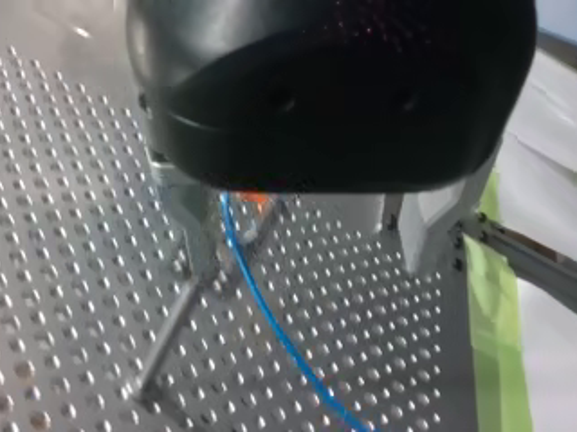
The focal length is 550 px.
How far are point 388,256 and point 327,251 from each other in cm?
6.3

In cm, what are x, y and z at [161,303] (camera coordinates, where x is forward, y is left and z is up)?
(34.6, 8.1, -5.6)

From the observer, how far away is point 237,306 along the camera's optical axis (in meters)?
0.370

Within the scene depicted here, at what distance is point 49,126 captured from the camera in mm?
404

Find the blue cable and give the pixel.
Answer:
(262, 305)

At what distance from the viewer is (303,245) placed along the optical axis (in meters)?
0.437

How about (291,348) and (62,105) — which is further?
(62,105)

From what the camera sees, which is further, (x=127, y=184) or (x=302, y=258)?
(x=302, y=258)

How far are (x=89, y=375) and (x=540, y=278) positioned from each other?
1.450ft

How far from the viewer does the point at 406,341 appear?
417 mm

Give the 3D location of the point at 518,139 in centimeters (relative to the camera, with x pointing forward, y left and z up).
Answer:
(75.0, -30.8, 10.2)

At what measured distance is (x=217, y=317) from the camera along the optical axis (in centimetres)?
35.6

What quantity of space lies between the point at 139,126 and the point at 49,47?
0.352 ft

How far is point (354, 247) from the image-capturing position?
463 mm

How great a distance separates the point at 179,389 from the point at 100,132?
0.215m

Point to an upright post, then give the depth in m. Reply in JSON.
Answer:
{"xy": [166, 339], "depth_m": 0.270}

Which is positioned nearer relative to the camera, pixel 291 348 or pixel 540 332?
pixel 291 348

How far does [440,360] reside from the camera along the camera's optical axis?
41.9 cm

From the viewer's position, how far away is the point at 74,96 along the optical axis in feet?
1.432
